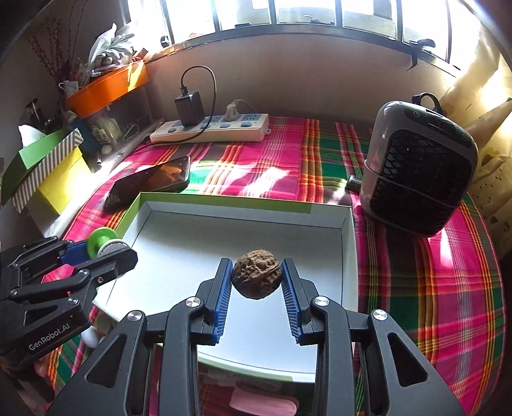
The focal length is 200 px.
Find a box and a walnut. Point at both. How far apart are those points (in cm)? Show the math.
Box: at (180, 236), depth ≈ 20.8 cm
Walnut: at (256, 275), depth ≈ 10.3 cm
Offset in the image plane ≈ 8.4 cm
Depth offset = 20.8 − 10.3 = 10.5 cm
Total distance = √(offset in the image plane² + depth offset²) = √(8.4² + 10.5²) = 13.4 cm
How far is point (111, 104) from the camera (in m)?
0.33
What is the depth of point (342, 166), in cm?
26.4
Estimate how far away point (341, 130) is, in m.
0.34
